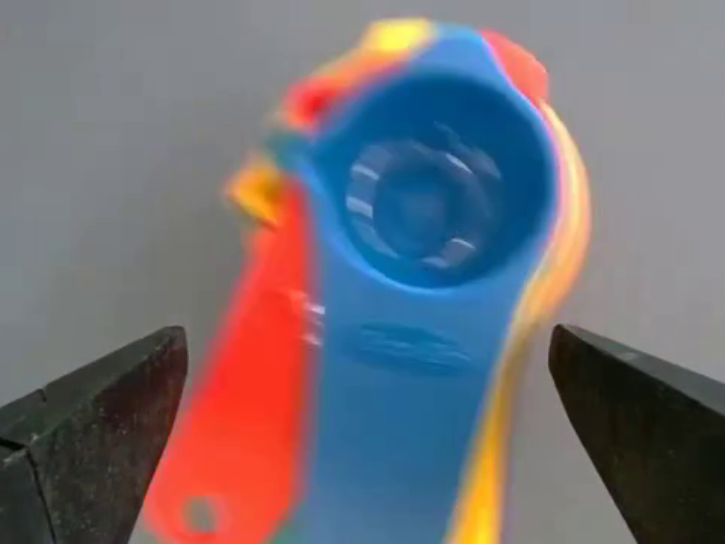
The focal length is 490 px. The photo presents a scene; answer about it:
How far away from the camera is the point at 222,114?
219 millimetres

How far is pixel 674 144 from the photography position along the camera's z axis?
0.659ft

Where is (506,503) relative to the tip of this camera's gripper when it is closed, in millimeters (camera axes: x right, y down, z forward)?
(46, 63, 66)

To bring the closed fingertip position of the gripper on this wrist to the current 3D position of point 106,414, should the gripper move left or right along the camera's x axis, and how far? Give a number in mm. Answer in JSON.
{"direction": "left", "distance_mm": 44}

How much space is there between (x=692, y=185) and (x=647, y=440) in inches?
6.02

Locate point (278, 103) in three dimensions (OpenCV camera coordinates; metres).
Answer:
(-0.037, -0.075, 0.218)

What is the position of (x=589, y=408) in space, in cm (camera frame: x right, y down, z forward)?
(4.3, 2.6, 9.6)

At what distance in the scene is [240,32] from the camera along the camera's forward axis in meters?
0.228

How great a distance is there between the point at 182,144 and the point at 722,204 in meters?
0.221

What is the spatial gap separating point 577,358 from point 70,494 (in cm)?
9.1

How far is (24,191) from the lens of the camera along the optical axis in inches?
8.56

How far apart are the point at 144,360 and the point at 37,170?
7.33 inches

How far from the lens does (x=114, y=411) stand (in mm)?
76

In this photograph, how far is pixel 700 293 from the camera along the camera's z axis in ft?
0.614

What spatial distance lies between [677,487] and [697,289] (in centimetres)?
13.7

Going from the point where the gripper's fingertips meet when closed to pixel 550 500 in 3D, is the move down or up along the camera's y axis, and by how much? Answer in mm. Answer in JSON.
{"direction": "down", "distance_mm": 61}

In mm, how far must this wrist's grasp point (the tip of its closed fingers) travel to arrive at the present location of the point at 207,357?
107

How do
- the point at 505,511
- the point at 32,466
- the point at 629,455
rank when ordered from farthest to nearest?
the point at 505,511 → the point at 629,455 → the point at 32,466

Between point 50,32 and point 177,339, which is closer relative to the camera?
point 177,339

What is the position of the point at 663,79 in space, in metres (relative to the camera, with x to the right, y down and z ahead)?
(0.123, -0.079, 0.207)

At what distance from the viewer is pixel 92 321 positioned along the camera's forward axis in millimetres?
201

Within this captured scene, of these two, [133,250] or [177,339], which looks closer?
[177,339]

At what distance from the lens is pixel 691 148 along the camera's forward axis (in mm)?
200

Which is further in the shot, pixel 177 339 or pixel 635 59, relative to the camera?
pixel 635 59

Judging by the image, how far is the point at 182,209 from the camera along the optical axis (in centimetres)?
21.0

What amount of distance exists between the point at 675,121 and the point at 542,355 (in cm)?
11.0

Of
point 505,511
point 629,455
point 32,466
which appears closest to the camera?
point 32,466
